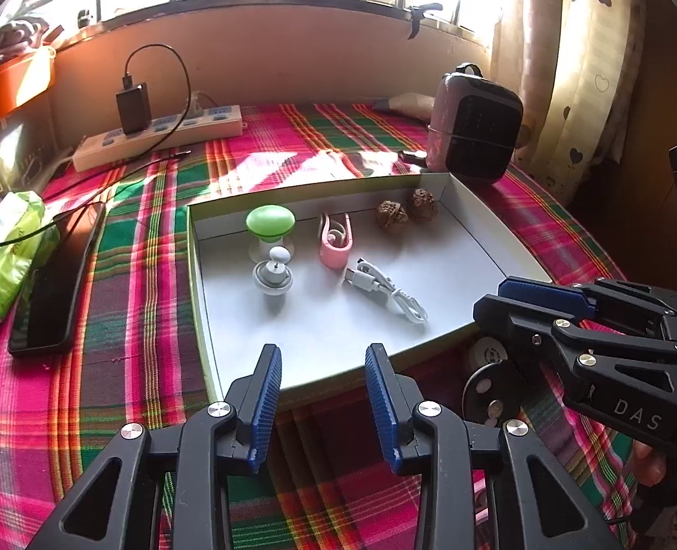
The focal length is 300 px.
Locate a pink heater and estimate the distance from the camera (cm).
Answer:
(475, 130), 27.8 cm

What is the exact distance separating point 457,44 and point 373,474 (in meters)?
0.730

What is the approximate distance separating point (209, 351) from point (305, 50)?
0.518 m

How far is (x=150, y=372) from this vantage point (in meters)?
0.143

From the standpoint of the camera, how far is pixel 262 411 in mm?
80

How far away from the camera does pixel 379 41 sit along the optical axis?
0.431 m

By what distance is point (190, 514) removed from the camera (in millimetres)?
39

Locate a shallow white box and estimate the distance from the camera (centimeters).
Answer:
(482, 219), 24.6 centimeters

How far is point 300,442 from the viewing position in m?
0.134

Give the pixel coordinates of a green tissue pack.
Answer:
[0, 258]

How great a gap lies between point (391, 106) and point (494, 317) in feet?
1.553

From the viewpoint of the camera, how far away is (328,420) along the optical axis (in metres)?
0.144

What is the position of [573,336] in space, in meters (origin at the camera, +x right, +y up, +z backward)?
(0.091, -0.023, -0.086)

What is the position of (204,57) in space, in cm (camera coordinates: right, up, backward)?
(-21.9, 36.8, -36.3)

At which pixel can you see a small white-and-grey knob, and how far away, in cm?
(273, 275), 17.5 cm

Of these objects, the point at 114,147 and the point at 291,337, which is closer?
the point at 291,337

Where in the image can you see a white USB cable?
[386, 289]

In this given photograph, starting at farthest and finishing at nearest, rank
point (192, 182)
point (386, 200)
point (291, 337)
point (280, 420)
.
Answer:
1. point (192, 182)
2. point (386, 200)
3. point (291, 337)
4. point (280, 420)

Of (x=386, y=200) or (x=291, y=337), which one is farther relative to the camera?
(x=386, y=200)

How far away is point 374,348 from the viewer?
0.379 feet

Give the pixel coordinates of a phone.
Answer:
(58, 282)

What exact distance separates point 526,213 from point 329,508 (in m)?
0.377

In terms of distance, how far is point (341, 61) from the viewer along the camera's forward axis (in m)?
0.447
